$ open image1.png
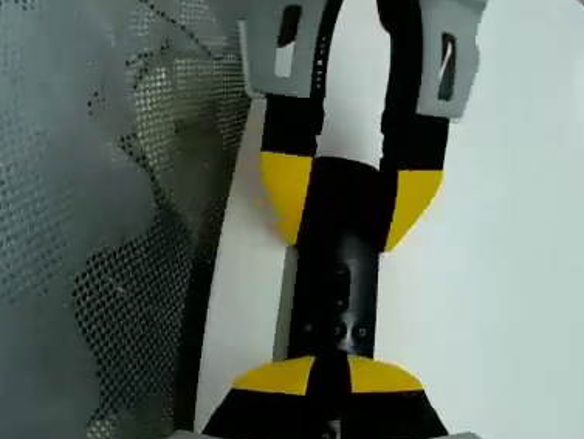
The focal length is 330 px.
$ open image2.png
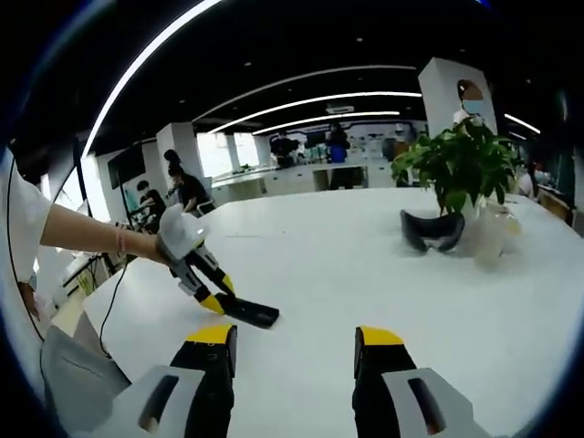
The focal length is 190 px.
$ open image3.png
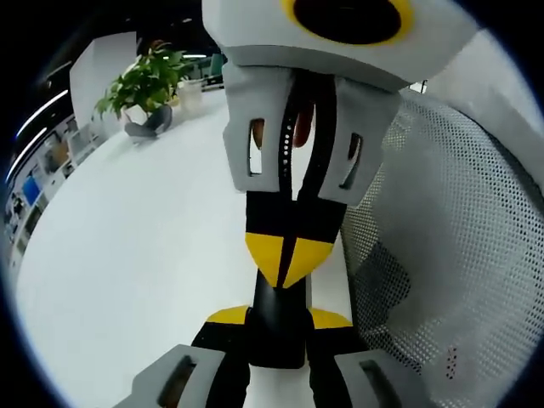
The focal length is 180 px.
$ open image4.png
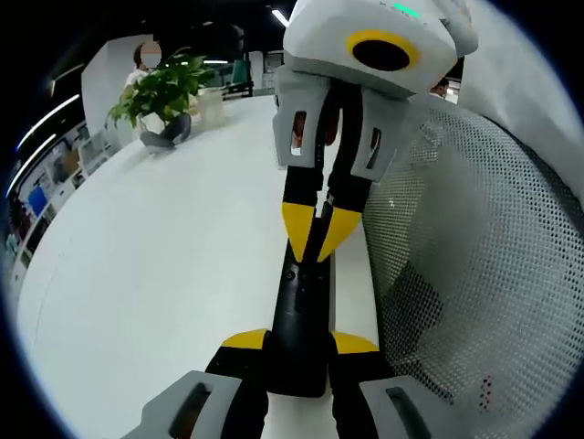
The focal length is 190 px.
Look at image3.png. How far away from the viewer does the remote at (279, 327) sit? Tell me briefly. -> Maybe 103 mm.
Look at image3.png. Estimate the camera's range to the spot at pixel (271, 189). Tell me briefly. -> Estimated at 87 mm.
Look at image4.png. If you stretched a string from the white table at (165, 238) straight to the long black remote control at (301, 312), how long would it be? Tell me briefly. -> Best guess: 182 mm.
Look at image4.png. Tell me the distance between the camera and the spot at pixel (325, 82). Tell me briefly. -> 88 mm or so.
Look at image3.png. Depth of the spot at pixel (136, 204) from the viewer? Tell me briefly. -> 209 mm, roughly.
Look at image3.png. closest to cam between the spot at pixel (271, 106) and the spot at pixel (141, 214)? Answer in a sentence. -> The spot at pixel (271, 106) is the nearer one.
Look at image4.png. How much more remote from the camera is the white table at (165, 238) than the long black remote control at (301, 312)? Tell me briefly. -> Close to 60 mm.
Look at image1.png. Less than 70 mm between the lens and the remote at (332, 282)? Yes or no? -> No.
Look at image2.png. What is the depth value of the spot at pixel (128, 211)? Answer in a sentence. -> I'd estimate 1425 mm.
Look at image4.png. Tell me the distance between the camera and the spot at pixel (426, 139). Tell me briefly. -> Depth: 166 mm.
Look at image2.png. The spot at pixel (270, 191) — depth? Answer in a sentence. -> The depth is 2877 mm.
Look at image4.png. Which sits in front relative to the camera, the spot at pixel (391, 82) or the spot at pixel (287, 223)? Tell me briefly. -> Looks like the spot at pixel (391, 82).
